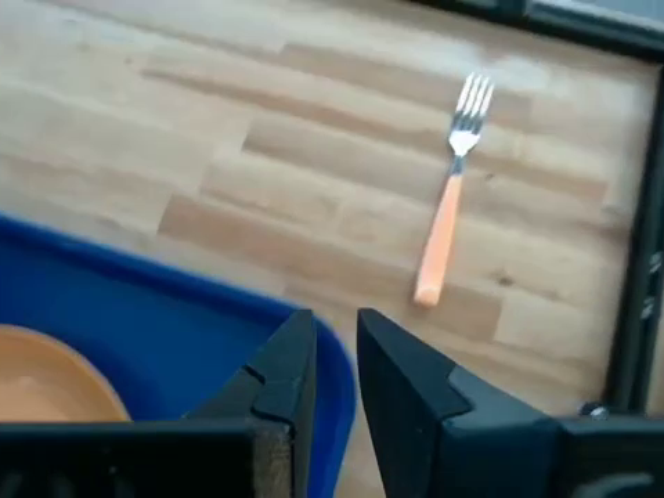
is pixel <302, 100> closer than 9 inches to the camera

no

Identify the one closer to the camera: pixel <157, 374> or pixel <345, 100>. Answer in a sentence.

Between pixel <345, 100> and pixel <157, 374>, the nearer to the camera turns out to be pixel <157, 374>.

Please tell me the depth of pixel <406, 257> as seen from the camera. [inches] Answer in a sentence.

In this image, the depth of pixel <406, 257> is roughly 14.9 inches.

Pixel <67, 65> — depth, in inches? Answer in a sentence.

The z-distance from the camera to pixel <67, 65> is 15.7 inches.

Between pixel <548, 240> and pixel <157, 374>, what's the distance, in inches? Answer in a sentence.

Measured point to point, pixel <548, 240> and pixel <157, 374> are 13.3 inches apart.

